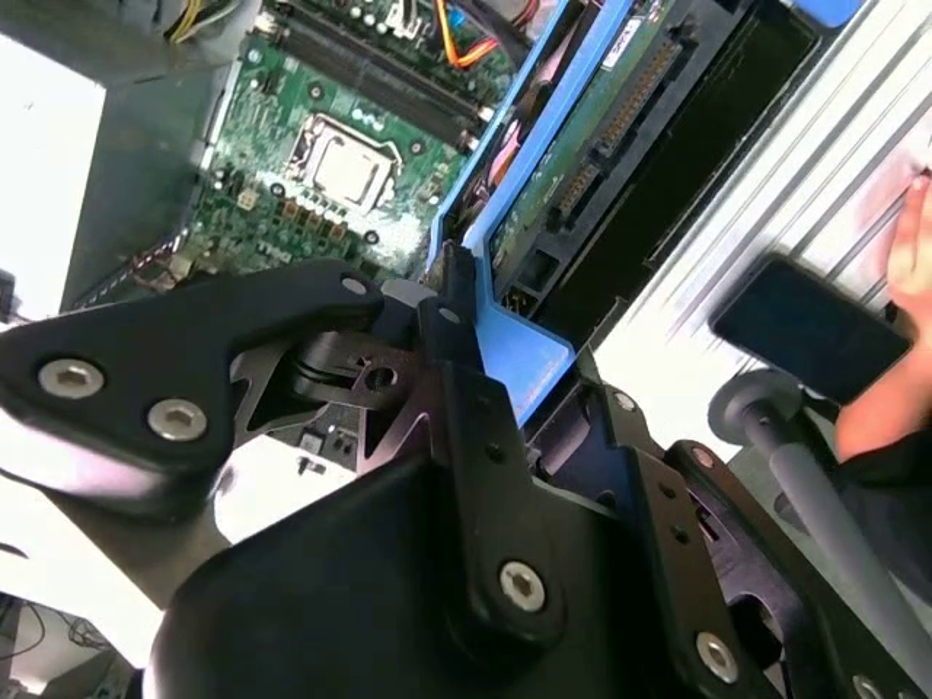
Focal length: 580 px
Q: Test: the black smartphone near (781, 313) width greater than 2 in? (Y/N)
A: Y
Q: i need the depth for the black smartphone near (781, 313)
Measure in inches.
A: Approximately 18.1 in
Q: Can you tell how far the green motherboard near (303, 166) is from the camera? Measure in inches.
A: Approximately 15.8 in
